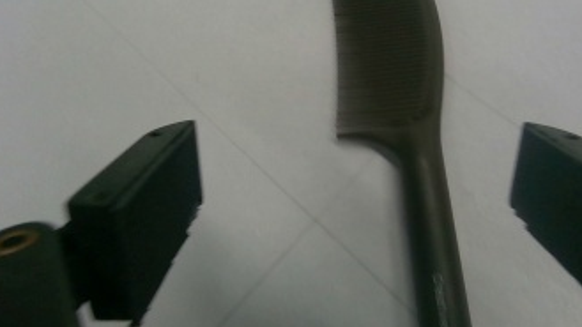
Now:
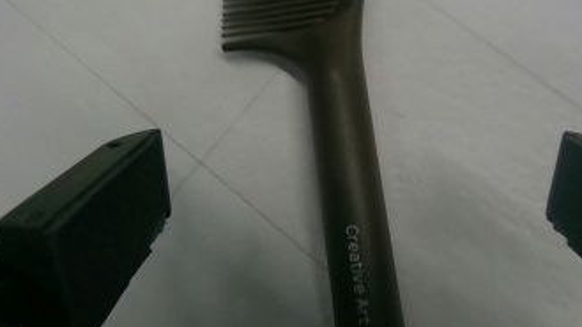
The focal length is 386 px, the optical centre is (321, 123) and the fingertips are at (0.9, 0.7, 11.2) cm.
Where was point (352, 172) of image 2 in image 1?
[436, 235]
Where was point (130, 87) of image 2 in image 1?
[264, 160]
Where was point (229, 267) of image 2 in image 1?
[333, 304]
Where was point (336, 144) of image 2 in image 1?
[424, 213]
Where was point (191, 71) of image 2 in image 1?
[310, 151]
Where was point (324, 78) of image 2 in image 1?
[415, 164]
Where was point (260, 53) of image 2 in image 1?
[363, 140]
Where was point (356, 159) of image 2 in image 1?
[439, 226]
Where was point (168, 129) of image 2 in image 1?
[293, 194]
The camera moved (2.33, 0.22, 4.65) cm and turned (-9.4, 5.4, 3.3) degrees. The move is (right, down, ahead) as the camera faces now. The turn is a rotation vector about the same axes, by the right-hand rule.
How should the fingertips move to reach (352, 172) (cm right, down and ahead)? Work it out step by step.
Match in image 1: (436, 235)
Lens distortion: small
Corrected for the turn = (436, 235) rotated by (9.4, -5.4, -3.3) degrees = (398, 162)
Disparity in x = 398 − 352 = 46 px
Pixels from centre = 398 − 321 = 77 px
Depth = (focal length × move right − pixels from centre × move ahead) / disparity = (386 × 2.33 − 77 × 4.65) / 46 = (899.38 − 358.05) / 46 = 541.33 / 46 = 11.8 cm
Right of the camera = (x − centre x) × depth / focal length = (352 − 321) × 11.8 / 386 = 0.9 cm
Down from the camera = (y − centre y) × depth / focal length = (172 − 123) × 11.8 / 386 = 1.5 cm
From the fingertips = (right, down, depth) − fingertips = (0.9, 1.5, 11.8) − (0.9, 0.7, 11.2) = (0.0, 0.8, 0.6) cm
Between the fingers? yes
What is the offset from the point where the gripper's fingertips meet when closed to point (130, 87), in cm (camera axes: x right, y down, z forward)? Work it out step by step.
Match in image 1: (264, 160)
Lens distortion: small
Corrected for the turn = (264, 160) rotated by (9.4, -5.4, -3.3) degrees = (227, 101)
Disparity in x = 227 − 130 = 97 px
Pixels from centre = 227 − 321 = -94 px
Depth = (focal length × move right − pixels from centre × move ahead) / disparity = (386 × 2.33 − (-94) × 4.65) / 97 = (899.38 − (-437.1)) / 97 = 1336.48 / 97 = 13.8 cm
Right of the camera = (x − centre x) × depth / focal length = (130 − 321) × 13.8 / 386 = -6.8 cm
Down from the camera = (y − centre y) × depth / focal length = (87 − 123) × 13.8 / 386 = -1.3 cm
From the fingertips = (right, down, depth) − fingertips = (-6.8, -1.3, 13.8) − (0.9, 0.7, 11.2) = (-7.7, -2.0, 2.6) cm
Between the fingers? no
